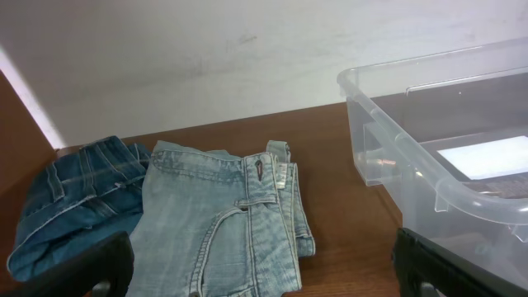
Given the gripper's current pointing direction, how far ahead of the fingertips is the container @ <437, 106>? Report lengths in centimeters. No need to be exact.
The forward offset of the container @ <437, 106> from the gripper's fingertips along the tool axis is 31 cm.
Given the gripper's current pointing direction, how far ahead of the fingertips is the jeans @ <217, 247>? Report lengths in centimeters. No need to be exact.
The forward offset of the jeans @ <217, 247> from the gripper's fingertips along the tool axis is 13 cm.
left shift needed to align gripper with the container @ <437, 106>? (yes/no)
No.
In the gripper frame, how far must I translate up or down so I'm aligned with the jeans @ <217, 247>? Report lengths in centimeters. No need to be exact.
The gripper's vertical error to the jeans @ <217, 247>, expressed in its own frame, is 14 cm down.
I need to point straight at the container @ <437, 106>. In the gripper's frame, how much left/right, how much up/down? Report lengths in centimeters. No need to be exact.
To center the container @ <437, 106> on the tool axis, the gripper moves 25 cm right and 4 cm down.
